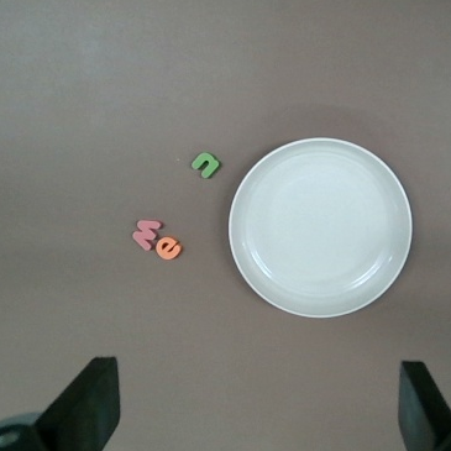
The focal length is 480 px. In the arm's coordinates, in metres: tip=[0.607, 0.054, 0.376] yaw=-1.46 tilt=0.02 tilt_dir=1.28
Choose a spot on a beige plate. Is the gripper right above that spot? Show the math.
Beige plate: at (319, 225)
Spot straight below the gripper: (286, 214)
Gap right in the image ≈ 0.036 m
Gap up in the image ≈ -0.013 m
Image right, in the arm's axes = (cos(yaw), sin(yaw)) = (cos(-1.46), sin(-1.46)) = (0.111, -0.994)
Image up, in the arm's axes = (-sin(yaw), cos(yaw)) = (0.994, 0.111)
Move = gap right × image right + gap up × image up = 0.036 × (0.111, -0.994) + (-0.013) × (0.994, 0.111) = (-0.009, -0.037) m
New position = tip + move = (0.607, 0.054) + (-0.009, -0.037) = (0.598, 0.017) m
Distance to move = √((-0.009)² + (-0.037)²) = 0.038 m
Lined up (within 0.02 m)? 0.038 ≥ 0.02, so no
